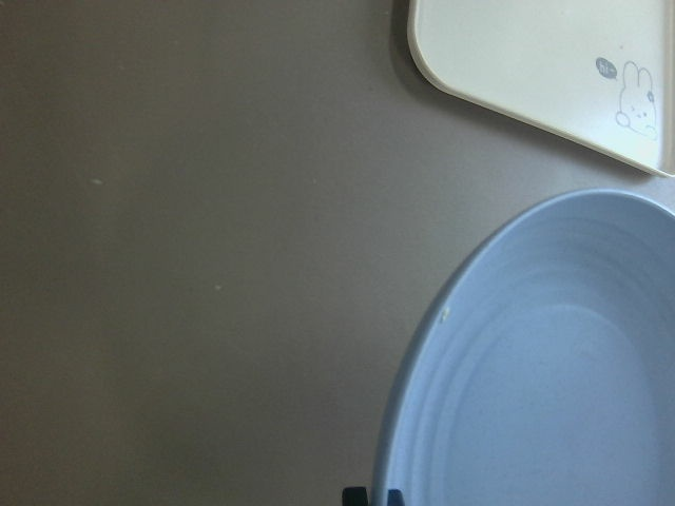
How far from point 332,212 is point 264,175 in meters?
0.043

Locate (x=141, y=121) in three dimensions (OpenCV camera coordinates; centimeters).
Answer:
(-9.2, -6.3, 23.0)

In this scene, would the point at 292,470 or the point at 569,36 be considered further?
the point at 569,36

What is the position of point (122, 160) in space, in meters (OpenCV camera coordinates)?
(-0.099, -0.044, 0.225)

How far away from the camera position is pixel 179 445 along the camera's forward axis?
0.746 feet

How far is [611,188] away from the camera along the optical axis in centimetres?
39.6

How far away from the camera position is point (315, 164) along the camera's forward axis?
0.271m

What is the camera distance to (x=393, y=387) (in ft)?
0.573

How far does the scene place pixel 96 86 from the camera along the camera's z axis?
0.728 feet

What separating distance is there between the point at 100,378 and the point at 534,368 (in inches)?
7.37

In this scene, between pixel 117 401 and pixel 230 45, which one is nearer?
pixel 117 401

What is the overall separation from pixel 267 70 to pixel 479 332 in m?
0.173

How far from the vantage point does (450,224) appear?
31.4 cm

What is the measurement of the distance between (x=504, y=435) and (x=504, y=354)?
33 mm

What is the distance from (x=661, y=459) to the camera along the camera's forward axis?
0.233 m

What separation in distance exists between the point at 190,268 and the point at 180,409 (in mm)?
66

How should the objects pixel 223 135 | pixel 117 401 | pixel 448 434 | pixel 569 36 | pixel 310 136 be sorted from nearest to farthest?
1. pixel 448 434
2. pixel 117 401
3. pixel 223 135
4. pixel 310 136
5. pixel 569 36

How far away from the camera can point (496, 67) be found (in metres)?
0.342

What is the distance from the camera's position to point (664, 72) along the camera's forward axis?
444mm

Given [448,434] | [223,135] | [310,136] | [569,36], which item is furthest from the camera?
[569,36]

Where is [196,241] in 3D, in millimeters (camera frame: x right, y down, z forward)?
(-68, -7, 238)

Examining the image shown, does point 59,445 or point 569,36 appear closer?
point 59,445

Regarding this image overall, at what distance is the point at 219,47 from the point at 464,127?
0.537 feet
